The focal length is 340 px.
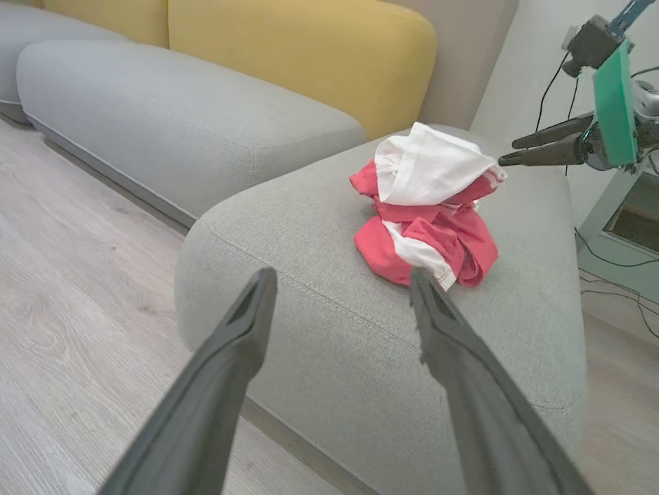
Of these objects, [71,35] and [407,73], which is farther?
[71,35]

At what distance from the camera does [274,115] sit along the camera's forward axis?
852mm

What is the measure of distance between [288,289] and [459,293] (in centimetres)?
20.3

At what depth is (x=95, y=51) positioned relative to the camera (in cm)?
108.2

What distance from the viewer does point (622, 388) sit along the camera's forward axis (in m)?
0.789

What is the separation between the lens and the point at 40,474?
48.0cm

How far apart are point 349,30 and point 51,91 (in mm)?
950

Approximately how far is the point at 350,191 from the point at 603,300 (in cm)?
110.8

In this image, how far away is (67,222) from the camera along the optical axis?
92.3 centimetres

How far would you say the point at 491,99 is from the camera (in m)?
1.267

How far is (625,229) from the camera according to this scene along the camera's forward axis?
1.160 metres

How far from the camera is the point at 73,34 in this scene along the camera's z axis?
127.9 centimetres

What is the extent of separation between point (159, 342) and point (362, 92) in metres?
0.902

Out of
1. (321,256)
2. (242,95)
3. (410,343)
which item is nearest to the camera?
(410,343)

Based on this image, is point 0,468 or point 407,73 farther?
point 407,73

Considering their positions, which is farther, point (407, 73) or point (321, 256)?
point (407, 73)

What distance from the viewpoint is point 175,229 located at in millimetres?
975

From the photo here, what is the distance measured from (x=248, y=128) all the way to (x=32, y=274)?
0.577m

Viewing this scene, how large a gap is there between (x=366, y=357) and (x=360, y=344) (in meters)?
0.015

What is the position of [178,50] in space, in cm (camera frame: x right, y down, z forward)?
(-67.5, -87.8, 149.0)

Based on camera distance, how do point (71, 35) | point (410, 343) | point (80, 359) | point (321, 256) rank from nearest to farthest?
point (410, 343), point (321, 256), point (80, 359), point (71, 35)

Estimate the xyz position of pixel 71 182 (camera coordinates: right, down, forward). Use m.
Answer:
(-0.813, -0.205, 1.083)

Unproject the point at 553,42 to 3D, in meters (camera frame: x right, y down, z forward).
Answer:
(0.790, -0.725, 1.087)
